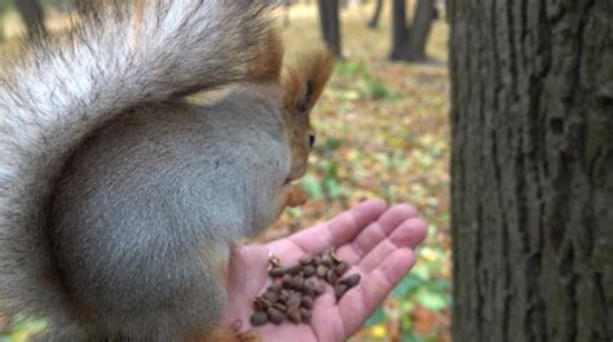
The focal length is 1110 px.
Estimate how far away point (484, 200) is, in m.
0.575
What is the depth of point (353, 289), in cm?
61.7
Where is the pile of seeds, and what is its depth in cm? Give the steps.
Location: (300, 288)
Edges: (250, 319), (345, 262)
Apparent size = √((345 - 250)² + (319 - 262)²) = 111 px
Real size ≈ 6.3 cm
Depth = focal length × real size / apparent size = 1110 × 6.3 / 111 = 63.0 cm
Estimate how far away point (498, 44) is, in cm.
54.9
